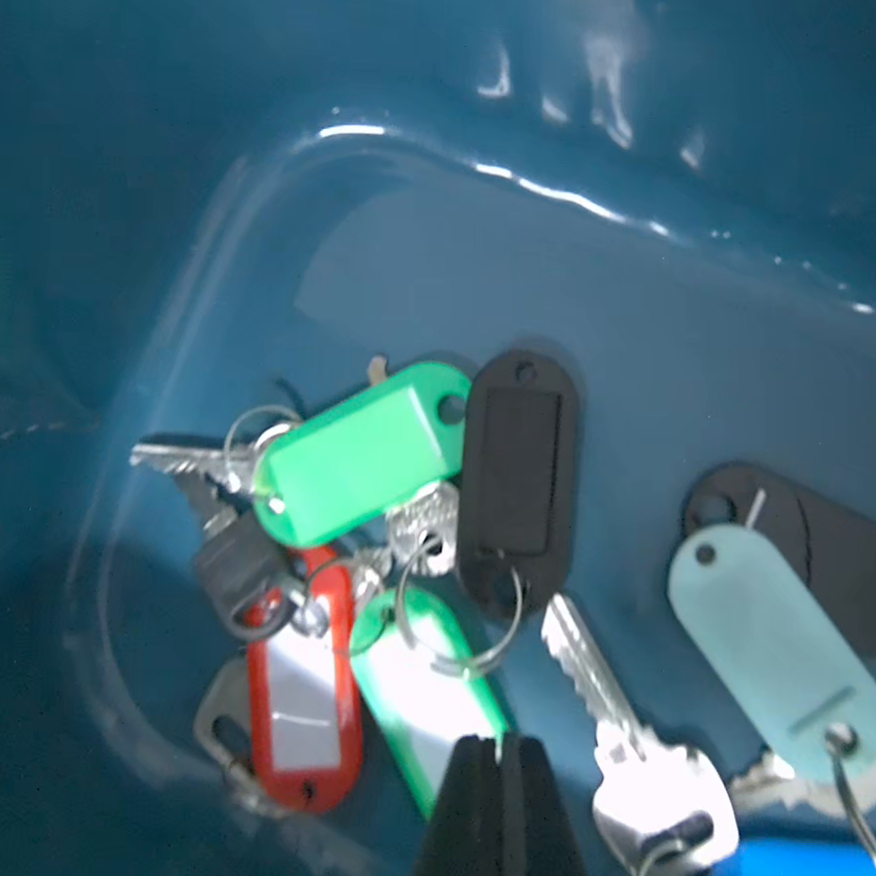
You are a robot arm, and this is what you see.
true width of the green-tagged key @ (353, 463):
0.8in
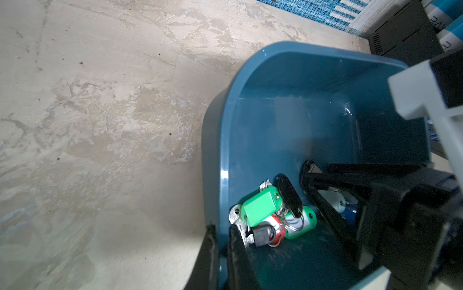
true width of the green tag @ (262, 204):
0.9in
